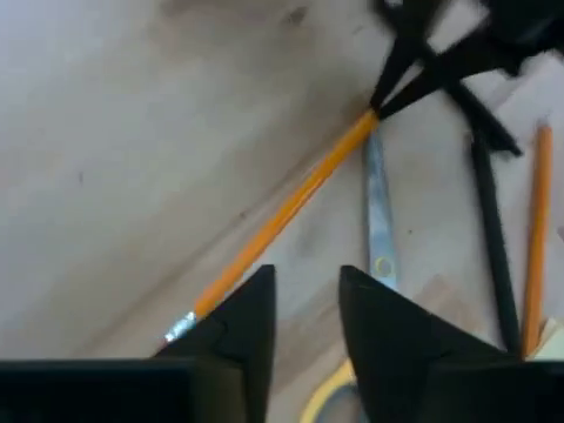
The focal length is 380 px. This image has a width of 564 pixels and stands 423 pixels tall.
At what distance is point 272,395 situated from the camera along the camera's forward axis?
185 millimetres

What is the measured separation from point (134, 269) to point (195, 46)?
0.121m

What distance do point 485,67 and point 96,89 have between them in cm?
18.2

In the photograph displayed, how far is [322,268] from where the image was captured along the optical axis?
0.205 meters

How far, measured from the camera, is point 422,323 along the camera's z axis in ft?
0.231

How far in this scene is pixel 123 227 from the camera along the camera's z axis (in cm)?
17.7

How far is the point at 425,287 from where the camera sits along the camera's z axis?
8.76 inches

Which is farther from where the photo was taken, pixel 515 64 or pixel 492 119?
pixel 492 119

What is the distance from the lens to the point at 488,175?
0.794 feet

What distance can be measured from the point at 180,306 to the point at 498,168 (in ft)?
0.721

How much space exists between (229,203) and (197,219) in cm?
1.8

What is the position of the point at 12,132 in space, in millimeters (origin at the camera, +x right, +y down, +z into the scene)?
(-122, -36, 168)

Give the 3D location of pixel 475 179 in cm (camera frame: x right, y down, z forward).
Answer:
(12.5, -2.1, 24.7)

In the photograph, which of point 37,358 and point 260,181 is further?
point 260,181

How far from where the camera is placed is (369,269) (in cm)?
21.3

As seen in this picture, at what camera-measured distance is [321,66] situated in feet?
0.740

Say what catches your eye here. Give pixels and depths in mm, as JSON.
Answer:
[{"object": "orange pencil", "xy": [283, 223], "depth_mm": 202}]

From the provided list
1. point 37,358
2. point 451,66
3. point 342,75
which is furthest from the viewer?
point 342,75
